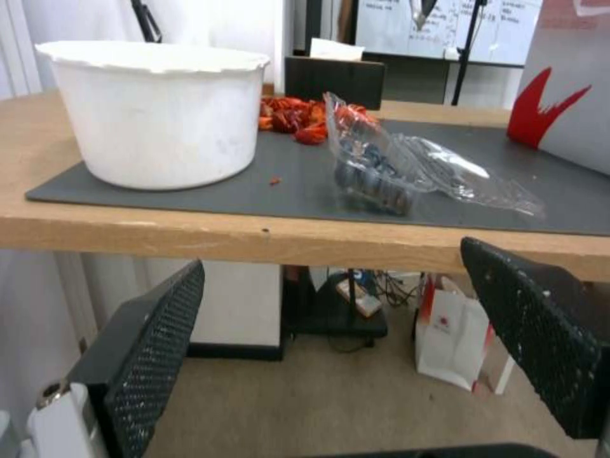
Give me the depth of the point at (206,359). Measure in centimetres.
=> 117.4 centimetres.
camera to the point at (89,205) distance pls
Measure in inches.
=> 10.9 inches.
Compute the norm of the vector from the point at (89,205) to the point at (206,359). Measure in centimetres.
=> 99.3 centimetres.
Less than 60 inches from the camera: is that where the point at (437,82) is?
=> Nope.
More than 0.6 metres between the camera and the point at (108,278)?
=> Yep.
